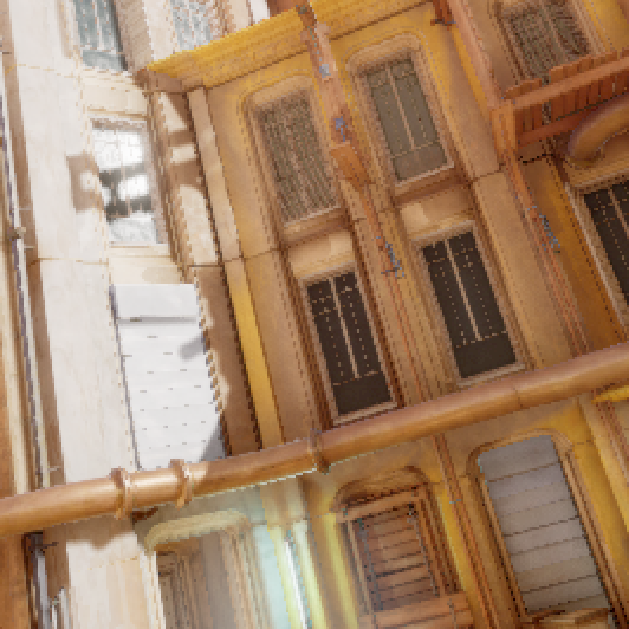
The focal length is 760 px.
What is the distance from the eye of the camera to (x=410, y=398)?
41.7 ft

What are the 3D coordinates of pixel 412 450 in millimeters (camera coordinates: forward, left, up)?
(12459, -1609, -2161)

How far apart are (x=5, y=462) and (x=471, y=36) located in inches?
385

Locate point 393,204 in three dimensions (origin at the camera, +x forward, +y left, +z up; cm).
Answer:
(1370, -146, 206)

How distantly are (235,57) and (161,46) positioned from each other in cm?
167

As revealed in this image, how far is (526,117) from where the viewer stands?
12.3 m

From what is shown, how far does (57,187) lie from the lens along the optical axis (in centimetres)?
1281

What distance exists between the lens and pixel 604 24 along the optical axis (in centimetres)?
1316

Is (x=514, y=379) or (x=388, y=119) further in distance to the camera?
(x=388, y=119)

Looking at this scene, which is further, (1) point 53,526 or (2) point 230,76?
(2) point 230,76

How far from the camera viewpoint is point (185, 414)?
41.5 ft

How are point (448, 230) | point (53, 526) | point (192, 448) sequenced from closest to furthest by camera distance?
point (53, 526) < point (192, 448) < point (448, 230)

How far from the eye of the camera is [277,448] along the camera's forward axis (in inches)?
473

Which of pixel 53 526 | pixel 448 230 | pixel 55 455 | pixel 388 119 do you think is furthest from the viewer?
pixel 388 119

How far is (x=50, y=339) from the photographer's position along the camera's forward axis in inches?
464

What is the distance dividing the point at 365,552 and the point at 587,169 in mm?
7448

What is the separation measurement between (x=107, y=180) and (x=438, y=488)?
8077 mm

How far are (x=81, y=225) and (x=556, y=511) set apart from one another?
903cm

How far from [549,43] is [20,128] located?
31.6ft

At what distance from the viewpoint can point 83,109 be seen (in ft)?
46.0

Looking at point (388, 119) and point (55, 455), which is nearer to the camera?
point (55, 455)

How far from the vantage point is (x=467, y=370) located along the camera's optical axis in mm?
12997

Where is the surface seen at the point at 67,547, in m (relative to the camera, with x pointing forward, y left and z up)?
(10.69, 3.38, -3.15)
